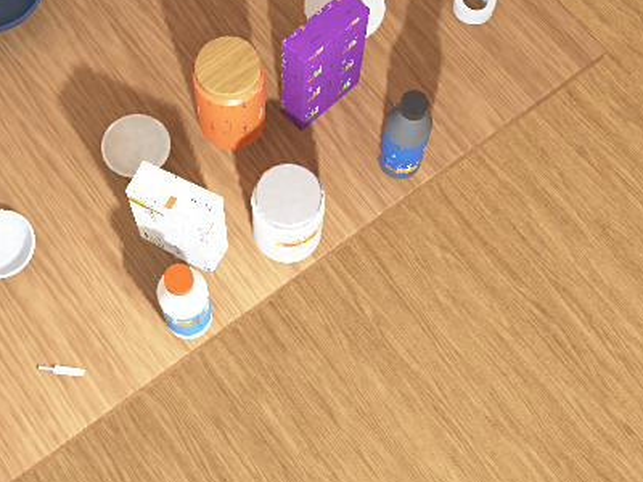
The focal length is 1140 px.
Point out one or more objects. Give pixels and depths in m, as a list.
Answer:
- jar [288, 212]: 1.193 m
- bottle [185, 301]: 1.158 m

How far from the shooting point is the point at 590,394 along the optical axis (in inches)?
80.14

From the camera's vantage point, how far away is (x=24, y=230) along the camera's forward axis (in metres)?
1.29

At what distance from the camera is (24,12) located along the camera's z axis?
138.0 cm

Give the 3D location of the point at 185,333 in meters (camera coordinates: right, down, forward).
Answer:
(-0.148, 0.100, 1.247)

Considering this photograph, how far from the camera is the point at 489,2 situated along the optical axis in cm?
140.0

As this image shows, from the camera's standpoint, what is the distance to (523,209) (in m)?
2.14

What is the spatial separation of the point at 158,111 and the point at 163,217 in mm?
223

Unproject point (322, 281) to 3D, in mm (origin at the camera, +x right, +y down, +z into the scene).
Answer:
(1, 74, 2079)

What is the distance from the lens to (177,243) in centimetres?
124.4

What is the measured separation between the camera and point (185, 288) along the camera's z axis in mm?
1135

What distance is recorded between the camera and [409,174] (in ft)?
4.37
